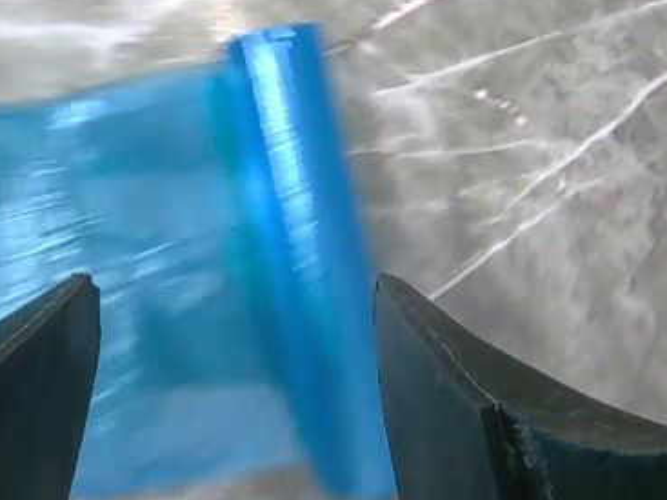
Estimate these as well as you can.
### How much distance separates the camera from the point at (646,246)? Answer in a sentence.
I'd say 8.1 inches.

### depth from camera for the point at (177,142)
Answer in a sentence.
I'd say 7.7 inches.

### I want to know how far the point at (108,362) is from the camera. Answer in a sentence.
It's about 7.9 inches away.

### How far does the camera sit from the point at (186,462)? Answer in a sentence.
I'd say 8.1 inches.

